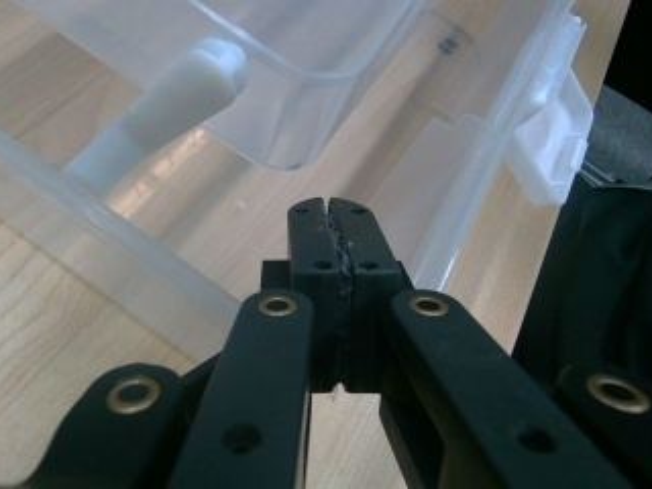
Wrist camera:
Report the depth value at the spot at <481, 58>.
A) 155.0 cm
B) 55.5 cm
C) 33.2 cm
D) 92.7 cm
Answer: C)
10 cm — is the spot at <269, 214> closer than that to the camera?
A) Yes
B) No
Answer: B)
From the camera, how far is the spot at <72, 341>?
A) 17.2 cm
B) 11.9 cm
Answer: A)
